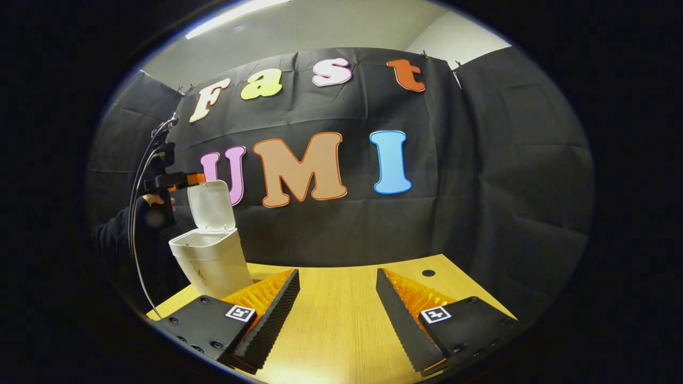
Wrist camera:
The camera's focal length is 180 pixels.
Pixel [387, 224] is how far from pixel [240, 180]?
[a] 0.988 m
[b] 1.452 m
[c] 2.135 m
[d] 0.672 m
[d] 0.672 m

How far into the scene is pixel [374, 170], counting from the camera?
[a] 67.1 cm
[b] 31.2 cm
[a] 67.1 cm

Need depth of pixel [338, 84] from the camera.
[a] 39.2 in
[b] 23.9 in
[b] 23.9 in

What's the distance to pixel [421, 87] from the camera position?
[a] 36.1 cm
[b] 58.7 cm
[b] 58.7 cm

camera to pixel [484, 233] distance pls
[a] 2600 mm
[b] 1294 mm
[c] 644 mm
[c] 644 mm

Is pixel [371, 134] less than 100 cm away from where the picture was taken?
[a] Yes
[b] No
[a] Yes

